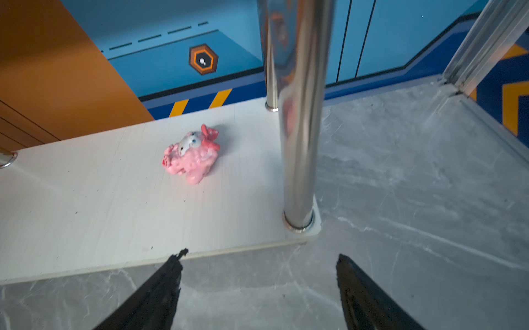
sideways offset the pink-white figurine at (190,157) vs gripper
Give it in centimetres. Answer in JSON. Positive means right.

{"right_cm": -7.1}

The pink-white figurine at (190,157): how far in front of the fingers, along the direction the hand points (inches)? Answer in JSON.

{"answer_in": 4.7}

